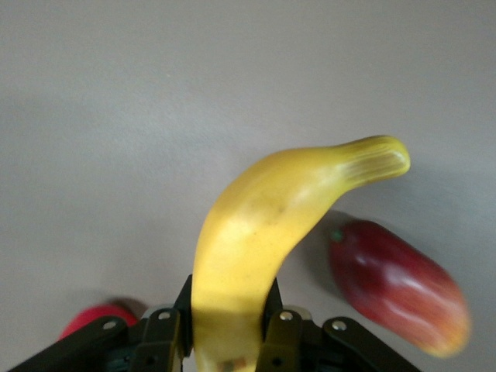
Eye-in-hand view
**Find the true width of the mango. Give it in mm.**
59

**Given the banana and the mango, return the one farther from the camera.**
mango

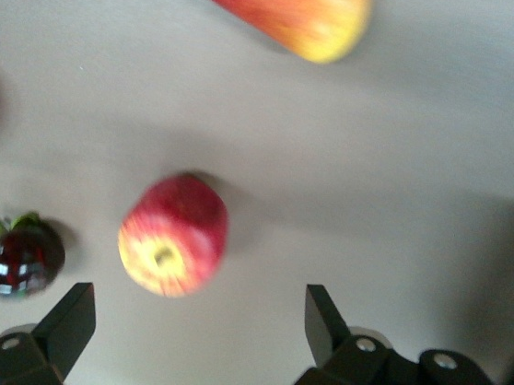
**Find the true width of the apple. Give it in mm.**
63

**Given the dark berry and the apple, return the one farther from the camera.**
dark berry

